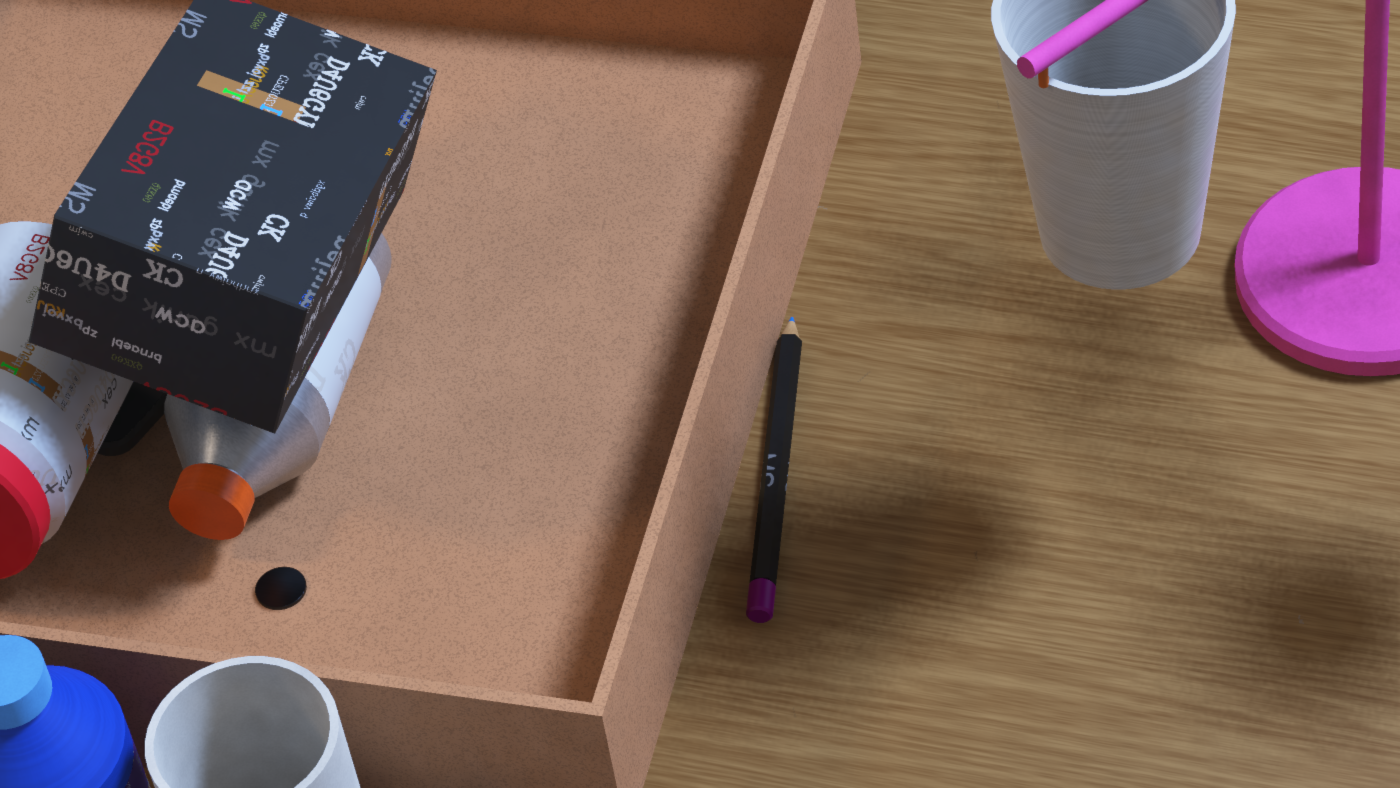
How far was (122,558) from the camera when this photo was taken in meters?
1.523

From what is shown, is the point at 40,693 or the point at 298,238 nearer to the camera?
the point at 40,693

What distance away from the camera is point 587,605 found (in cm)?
148.4

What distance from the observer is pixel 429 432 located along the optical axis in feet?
5.082

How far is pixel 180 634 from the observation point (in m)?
1.496

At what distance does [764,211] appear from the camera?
1.516 metres

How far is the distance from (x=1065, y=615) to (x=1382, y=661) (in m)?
0.118

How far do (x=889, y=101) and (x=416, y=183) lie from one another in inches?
7.91

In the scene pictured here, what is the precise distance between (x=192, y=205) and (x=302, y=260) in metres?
0.046

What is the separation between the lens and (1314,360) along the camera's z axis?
1.520 metres

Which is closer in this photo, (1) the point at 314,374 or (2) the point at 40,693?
(2) the point at 40,693

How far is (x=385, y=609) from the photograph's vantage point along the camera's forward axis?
4.899ft

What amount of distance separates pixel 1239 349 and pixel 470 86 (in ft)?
1.170

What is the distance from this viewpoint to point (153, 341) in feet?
4.691

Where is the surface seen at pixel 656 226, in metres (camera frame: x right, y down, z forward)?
(-0.018, -0.069, 1.609)

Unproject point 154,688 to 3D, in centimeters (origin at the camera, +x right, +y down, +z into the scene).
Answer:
(-19.7, 10.6, 141.6)

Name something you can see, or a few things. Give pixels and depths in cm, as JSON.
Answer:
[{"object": "coin", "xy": [280, 588], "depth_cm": 150.3}, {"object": "cup", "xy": [1119, 144], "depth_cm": 130.8}]

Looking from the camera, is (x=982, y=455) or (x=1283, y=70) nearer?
(x=982, y=455)
